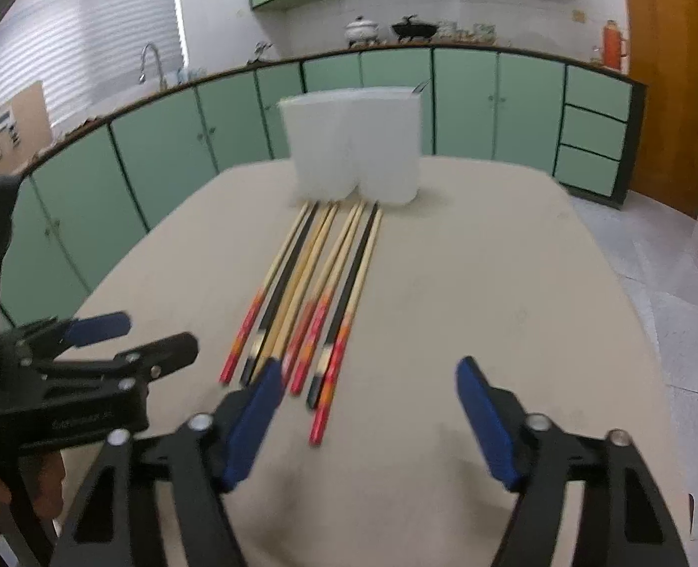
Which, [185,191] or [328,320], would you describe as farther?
[185,191]

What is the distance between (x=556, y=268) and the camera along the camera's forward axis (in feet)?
0.707

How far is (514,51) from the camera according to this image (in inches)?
40.19

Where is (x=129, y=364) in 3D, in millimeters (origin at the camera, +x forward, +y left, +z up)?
(91, 84, -30)

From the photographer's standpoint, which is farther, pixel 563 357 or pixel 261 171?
pixel 261 171

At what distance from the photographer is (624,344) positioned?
0.480 feet

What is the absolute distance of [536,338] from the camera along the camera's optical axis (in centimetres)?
17.0

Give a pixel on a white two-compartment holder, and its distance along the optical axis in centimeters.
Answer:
(353, 144), 29.4 centimeters

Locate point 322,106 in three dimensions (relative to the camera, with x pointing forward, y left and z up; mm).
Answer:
(269, 29, 176)

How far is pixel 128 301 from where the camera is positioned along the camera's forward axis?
0.261m

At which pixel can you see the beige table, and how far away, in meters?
[493, 284], 0.213 meters

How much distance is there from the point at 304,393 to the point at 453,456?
90 millimetres

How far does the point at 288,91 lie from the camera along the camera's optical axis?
5.636 ft

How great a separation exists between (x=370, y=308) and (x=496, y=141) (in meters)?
1.642

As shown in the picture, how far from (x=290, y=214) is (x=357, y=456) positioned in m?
0.268

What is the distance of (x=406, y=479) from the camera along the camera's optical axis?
0.123m

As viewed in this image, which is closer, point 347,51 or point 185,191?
point 185,191

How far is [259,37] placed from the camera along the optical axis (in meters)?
1.804

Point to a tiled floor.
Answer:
(691,308)

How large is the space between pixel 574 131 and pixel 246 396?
175.6 centimetres
